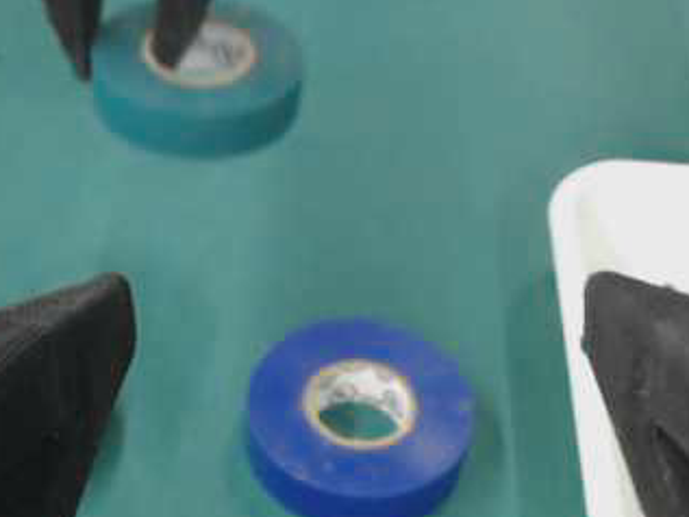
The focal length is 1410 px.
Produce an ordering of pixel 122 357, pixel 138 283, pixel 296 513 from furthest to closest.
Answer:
pixel 138 283 → pixel 296 513 → pixel 122 357

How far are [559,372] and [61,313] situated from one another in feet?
1.204

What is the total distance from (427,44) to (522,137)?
70 millimetres

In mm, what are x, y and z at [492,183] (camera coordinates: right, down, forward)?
(58, -29, 551)

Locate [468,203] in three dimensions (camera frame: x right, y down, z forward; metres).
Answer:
(0.048, -0.021, 0.542)

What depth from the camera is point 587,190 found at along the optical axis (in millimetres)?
489

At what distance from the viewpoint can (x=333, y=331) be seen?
18.30 inches

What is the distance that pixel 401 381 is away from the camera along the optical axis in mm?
452

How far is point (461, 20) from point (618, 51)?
0.071 m

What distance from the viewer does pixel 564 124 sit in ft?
1.908

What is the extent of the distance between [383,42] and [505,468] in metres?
0.229

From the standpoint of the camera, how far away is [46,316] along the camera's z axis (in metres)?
0.132

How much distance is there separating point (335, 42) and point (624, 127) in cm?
12.9

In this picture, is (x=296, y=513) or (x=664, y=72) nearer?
(x=296, y=513)

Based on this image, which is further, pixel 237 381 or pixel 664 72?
pixel 664 72

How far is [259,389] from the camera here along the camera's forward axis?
1.456ft

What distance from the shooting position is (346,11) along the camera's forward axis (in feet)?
2.052

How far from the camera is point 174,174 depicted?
0.539m

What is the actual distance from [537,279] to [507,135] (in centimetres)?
8.2

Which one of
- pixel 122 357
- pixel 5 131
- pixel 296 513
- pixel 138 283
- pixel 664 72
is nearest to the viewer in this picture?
pixel 122 357

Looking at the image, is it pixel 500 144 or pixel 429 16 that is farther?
pixel 429 16

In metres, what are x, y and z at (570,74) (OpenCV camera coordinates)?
(0.098, -0.079, 0.607)

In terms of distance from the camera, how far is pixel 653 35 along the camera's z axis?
2.081ft
